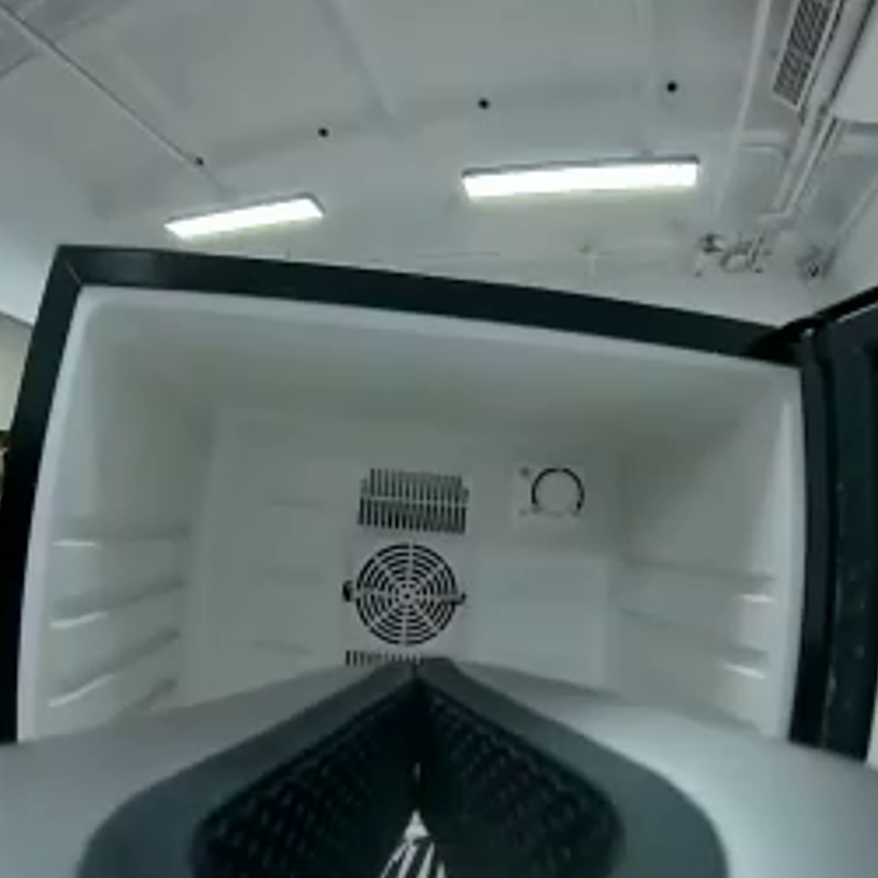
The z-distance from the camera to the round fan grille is forty-one centimetres.
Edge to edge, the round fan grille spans nine centimetres.
